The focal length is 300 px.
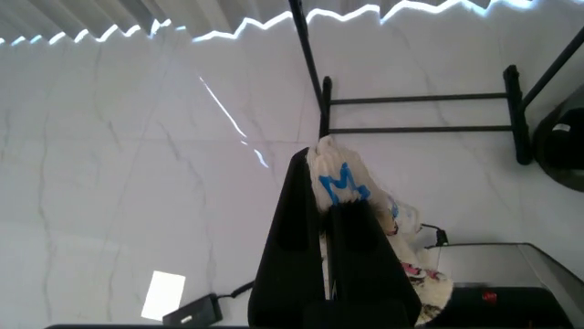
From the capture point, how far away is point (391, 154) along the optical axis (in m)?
1.150

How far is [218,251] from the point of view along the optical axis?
113.3 cm

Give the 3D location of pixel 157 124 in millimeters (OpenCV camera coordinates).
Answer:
(-645, -196, 1442)

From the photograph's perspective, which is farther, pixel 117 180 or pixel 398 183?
pixel 117 180

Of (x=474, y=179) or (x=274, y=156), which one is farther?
(x=274, y=156)

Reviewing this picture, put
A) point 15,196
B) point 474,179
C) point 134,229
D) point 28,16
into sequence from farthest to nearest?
point 28,16 > point 15,196 > point 134,229 > point 474,179

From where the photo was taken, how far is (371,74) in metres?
1.298

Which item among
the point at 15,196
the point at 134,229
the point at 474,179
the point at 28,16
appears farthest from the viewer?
the point at 28,16

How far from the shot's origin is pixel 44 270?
1.246m

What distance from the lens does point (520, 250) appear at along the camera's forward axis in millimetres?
725

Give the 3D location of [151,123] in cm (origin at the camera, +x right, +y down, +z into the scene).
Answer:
(-67.7, -20.2, 145.2)

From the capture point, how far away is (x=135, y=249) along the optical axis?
120.8cm

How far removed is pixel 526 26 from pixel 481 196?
77.2 cm

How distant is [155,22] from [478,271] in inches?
73.97

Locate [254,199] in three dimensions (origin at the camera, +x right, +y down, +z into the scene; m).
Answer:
(-0.144, 0.138, 1.192)

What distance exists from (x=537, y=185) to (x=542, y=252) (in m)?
0.387

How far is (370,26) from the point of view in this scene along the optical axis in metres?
1.380

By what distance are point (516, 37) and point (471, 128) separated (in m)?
0.465

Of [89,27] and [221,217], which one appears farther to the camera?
[89,27]

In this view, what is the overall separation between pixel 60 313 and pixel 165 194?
1.949 ft

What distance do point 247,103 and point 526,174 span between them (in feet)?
3.685

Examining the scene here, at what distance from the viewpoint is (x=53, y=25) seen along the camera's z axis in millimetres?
1720

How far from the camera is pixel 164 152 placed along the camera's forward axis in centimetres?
137.2
